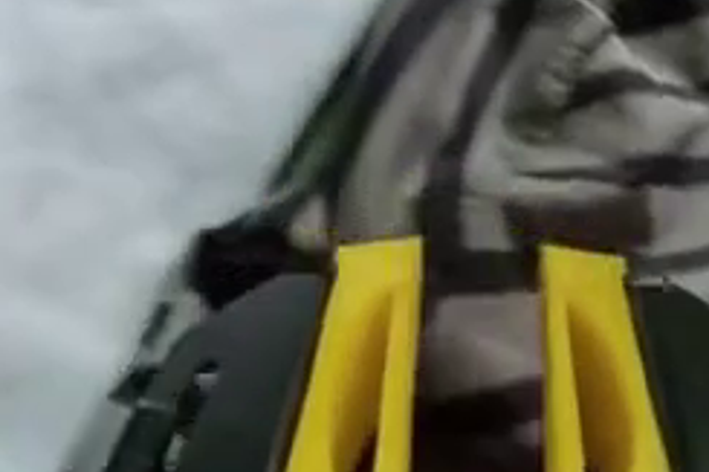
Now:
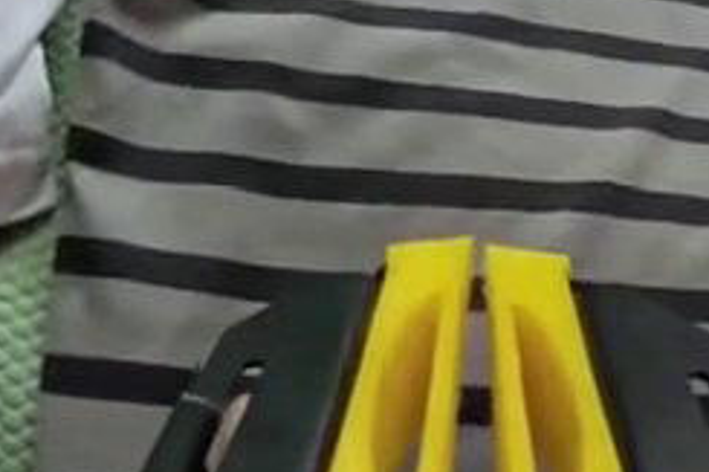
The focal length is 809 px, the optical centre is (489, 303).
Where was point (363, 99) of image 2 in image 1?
out of view
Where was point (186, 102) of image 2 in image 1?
out of view
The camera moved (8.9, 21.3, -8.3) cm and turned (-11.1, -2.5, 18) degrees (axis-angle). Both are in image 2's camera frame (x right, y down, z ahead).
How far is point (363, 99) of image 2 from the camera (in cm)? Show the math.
Same point in image 1: out of view, so can't triangulate
Depth ≈ 31.5 cm
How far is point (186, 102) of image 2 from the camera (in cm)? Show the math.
Same point in image 1: out of view, so can't triangulate
Depth ≈ 29.3 cm
